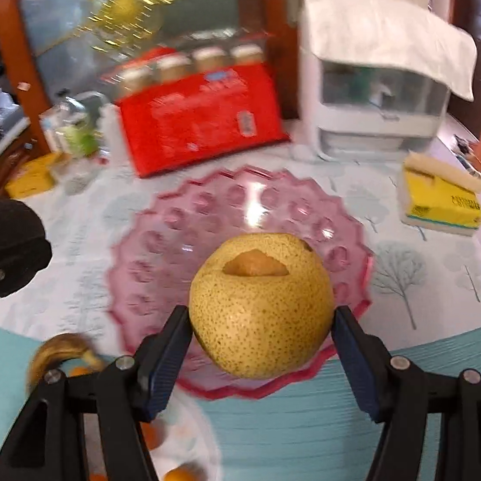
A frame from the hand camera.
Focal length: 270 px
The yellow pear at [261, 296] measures 6.0cm across.
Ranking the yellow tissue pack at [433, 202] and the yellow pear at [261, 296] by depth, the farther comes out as the yellow tissue pack.
